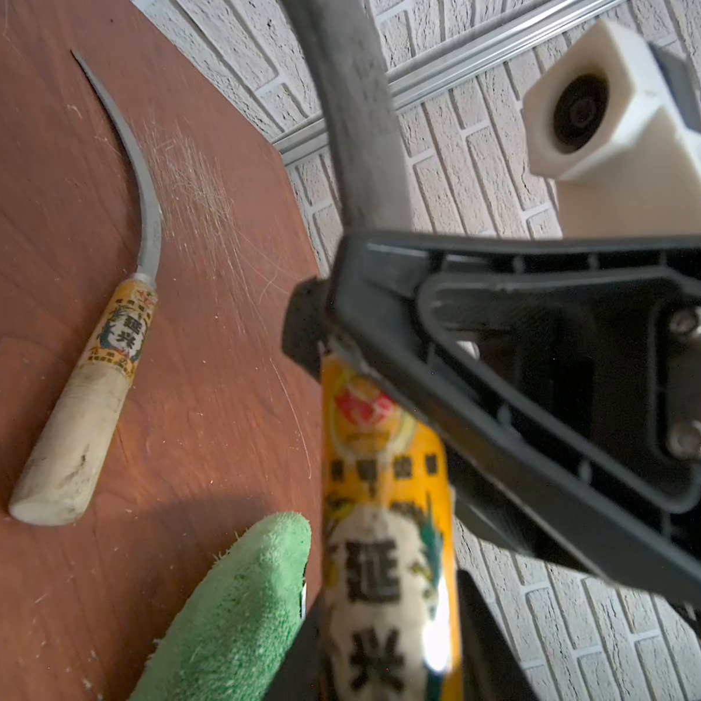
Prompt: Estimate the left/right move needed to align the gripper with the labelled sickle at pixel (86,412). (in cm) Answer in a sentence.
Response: I need to move sideways to line up with the labelled sickle at pixel (86,412), and the move is 13.0 centimetres to the left.

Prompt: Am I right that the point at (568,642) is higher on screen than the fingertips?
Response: No.

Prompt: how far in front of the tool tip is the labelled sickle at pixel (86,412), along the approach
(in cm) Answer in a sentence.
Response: The gripper's remaining advance to be level with the labelled sickle at pixel (86,412) is 7.5 centimetres.

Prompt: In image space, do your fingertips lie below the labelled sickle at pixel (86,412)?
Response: Yes.

